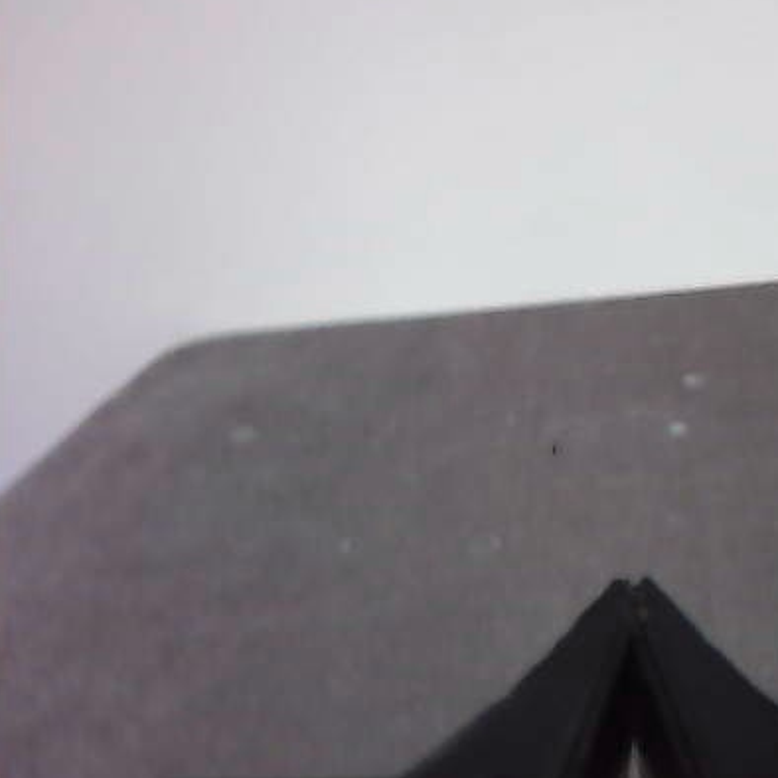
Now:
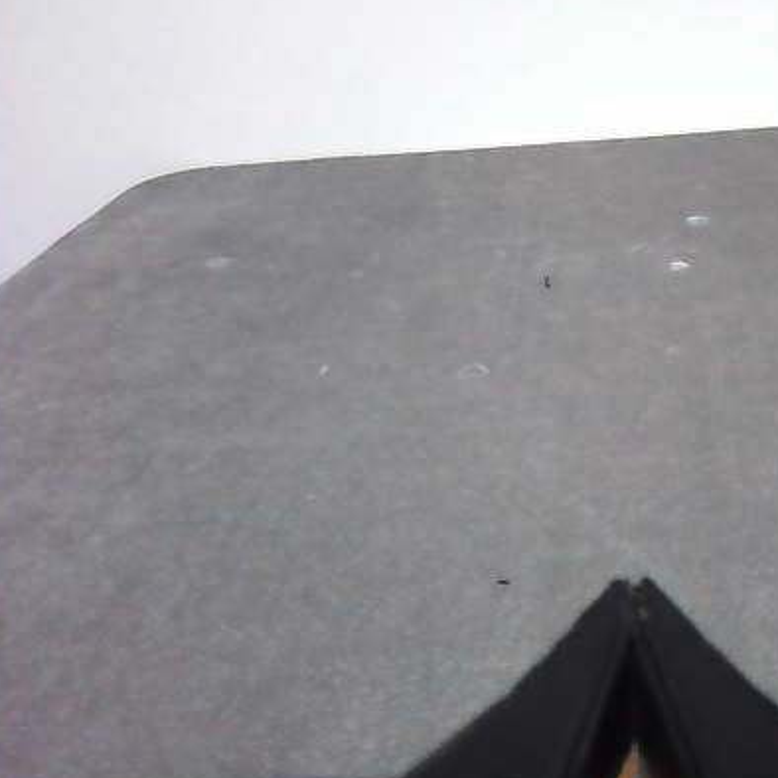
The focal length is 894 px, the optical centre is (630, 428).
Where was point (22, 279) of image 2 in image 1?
[58, 454]
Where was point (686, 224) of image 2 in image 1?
[684, 385]
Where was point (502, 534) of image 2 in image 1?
hidden
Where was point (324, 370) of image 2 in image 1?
[346, 546]
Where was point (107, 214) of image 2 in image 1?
[138, 383]
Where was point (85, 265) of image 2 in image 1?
[118, 438]
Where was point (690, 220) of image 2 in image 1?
[687, 381]
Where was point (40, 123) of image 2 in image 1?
[76, 298]
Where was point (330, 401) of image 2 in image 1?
[352, 580]
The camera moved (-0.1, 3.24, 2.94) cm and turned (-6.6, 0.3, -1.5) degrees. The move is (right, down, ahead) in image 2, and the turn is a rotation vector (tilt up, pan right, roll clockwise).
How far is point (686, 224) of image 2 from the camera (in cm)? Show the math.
In image 1: (684, 385)
Lens distortion: small
With the camera's turn undone = (684, 385) rotated by (6.6, -0.3, 1.5) degrees = (682, 282)
Shift in y = 282 − 224 = 58 px
Pixels from centre = 282 − 428 = -146 px
Depth = (focal length × move down − pixels from centre × move ahead) / shift = (894 × 3.24 − (-146) × 2.94) / 58 = (2896.56 − (-429.24)) / 58 = 3325.8 / 58 = 57.3 cm
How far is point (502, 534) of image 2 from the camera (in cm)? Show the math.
In image 1: hidden, so can't triangulate
Depth by eye ≈ 33.0 cm
